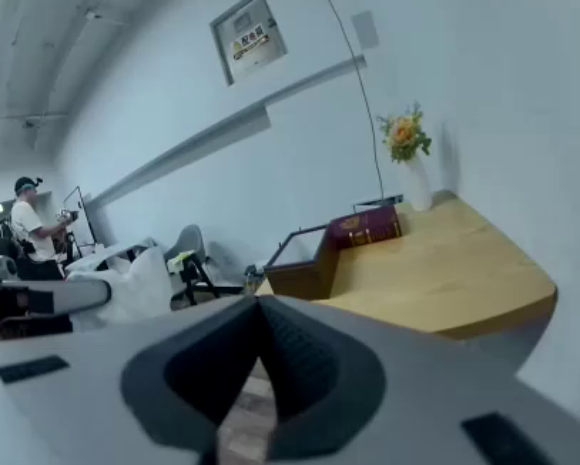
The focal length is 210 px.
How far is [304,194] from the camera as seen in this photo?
138.0 cm

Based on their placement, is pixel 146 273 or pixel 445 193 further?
pixel 445 193

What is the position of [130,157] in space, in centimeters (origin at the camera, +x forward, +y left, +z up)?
(180.0, 168.8, 74.6)

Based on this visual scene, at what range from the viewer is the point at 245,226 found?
1723mm

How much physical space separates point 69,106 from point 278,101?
3861 mm

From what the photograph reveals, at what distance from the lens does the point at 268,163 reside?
1458 mm

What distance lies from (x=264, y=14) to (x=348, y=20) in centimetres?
59.6

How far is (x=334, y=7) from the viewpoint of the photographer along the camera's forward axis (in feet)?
2.658

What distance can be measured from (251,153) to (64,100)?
354.6 cm

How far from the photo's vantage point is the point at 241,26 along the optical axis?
1046 mm

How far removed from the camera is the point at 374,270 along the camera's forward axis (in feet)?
1.644

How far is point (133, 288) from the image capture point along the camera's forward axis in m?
0.182

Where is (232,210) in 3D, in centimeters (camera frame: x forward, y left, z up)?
(171.1, 46.4, 17.4)

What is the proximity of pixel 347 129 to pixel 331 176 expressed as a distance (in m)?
0.293

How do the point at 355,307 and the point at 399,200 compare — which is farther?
the point at 399,200

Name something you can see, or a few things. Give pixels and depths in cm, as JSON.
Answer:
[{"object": "box", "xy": [297, 264], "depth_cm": 45.8}]

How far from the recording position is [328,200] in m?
1.344

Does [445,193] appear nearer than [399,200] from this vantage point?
Yes
